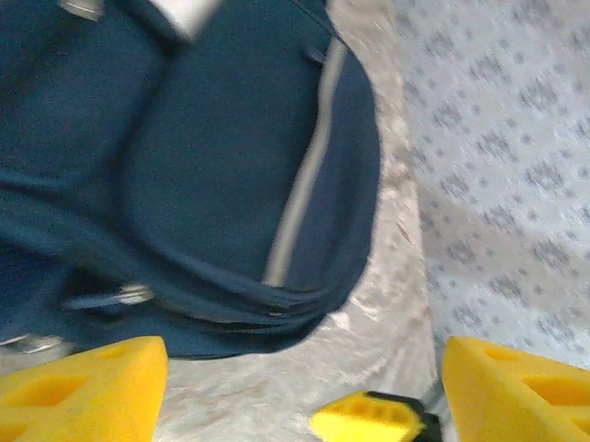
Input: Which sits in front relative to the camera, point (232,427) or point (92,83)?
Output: That's point (92,83).
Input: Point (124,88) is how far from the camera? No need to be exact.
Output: Looks like 19 cm.
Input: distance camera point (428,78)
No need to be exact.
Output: About 61 cm.
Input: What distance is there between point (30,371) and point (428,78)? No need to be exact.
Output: I'd say 66 cm.
